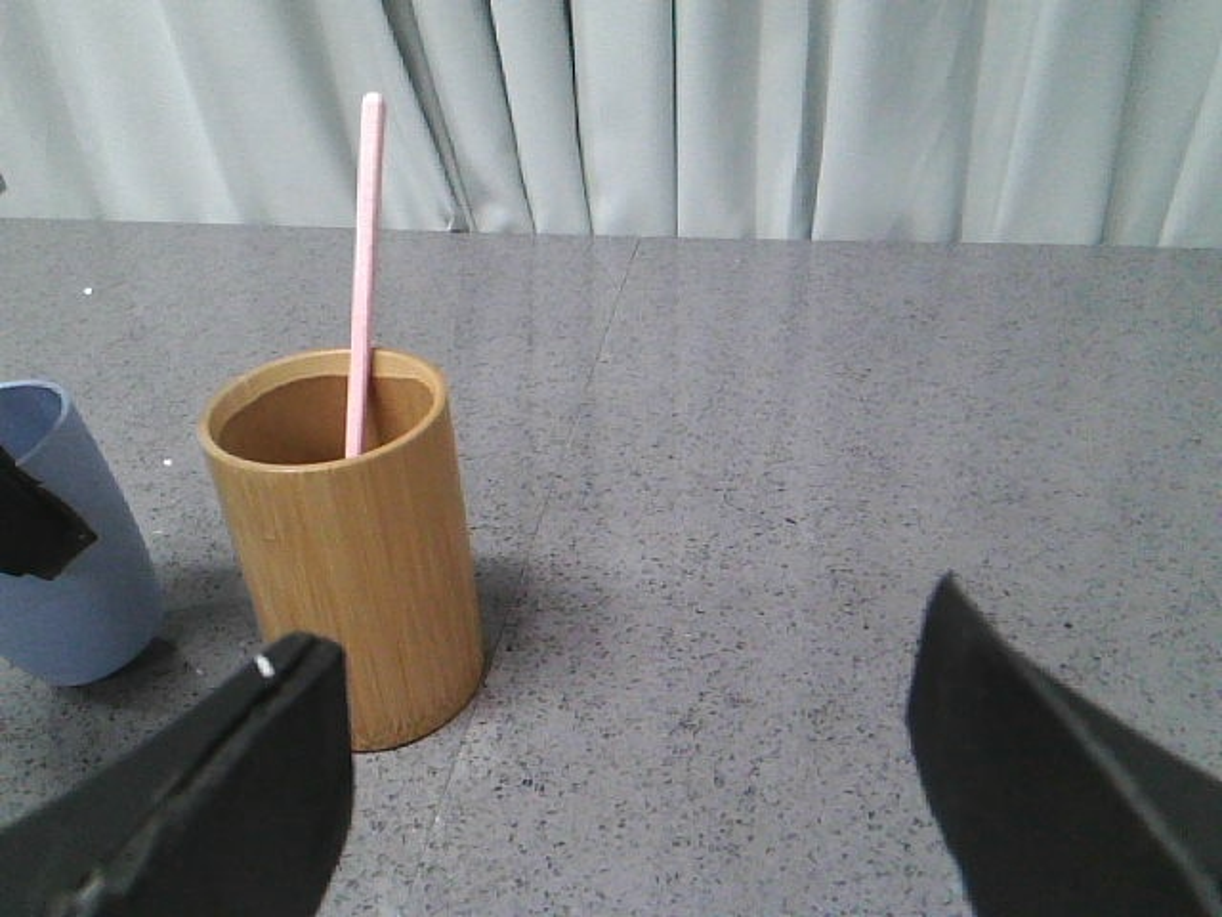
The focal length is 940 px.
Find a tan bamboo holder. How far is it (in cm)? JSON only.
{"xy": [354, 554], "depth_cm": 30.6}
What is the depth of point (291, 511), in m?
0.294
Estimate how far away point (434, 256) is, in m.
0.756
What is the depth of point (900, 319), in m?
0.634
